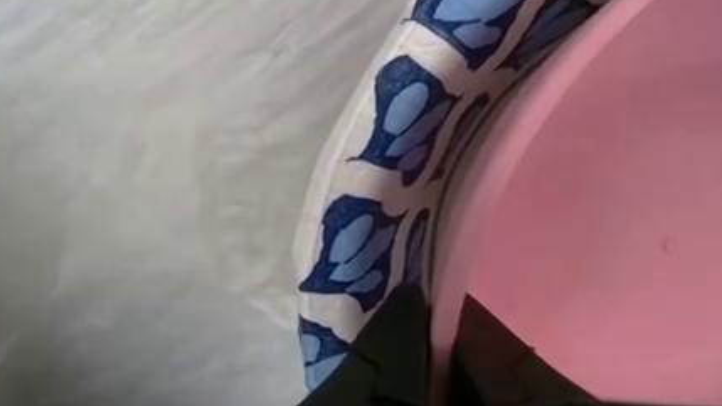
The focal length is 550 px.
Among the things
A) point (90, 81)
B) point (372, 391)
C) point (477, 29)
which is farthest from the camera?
point (90, 81)

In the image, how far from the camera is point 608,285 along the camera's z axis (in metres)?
0.130

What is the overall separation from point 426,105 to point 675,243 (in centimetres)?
7.5

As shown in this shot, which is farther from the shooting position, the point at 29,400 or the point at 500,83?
the point at 29,400

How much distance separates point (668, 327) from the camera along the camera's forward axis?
0.135 meters

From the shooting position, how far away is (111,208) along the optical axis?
0.152 metres

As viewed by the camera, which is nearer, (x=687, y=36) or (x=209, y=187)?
(x=687, y=36)

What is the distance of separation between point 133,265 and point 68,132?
4.1 cm

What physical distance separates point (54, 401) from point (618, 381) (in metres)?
0.163

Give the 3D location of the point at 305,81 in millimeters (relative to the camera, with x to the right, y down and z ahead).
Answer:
(-15, -32, 144)

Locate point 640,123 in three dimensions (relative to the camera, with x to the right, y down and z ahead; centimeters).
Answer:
(6.0, -1.7, 11.8)

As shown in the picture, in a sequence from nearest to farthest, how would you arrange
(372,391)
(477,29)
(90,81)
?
(372,391)
(477,29)
(90,81)

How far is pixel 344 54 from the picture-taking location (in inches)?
5.58

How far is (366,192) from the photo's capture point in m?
0.101

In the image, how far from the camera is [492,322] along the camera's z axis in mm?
85

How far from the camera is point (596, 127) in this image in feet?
0.379

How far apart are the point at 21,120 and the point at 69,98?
1.5 centimetres

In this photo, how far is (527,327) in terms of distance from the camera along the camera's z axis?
0.126 metres

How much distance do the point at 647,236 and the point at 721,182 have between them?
2.0 centimetres

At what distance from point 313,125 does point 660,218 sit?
0.288ft

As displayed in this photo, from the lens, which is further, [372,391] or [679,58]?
[679,58]

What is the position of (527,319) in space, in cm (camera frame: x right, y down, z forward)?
(3.8, 2.7, 12.6)

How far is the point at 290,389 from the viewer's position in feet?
0.537
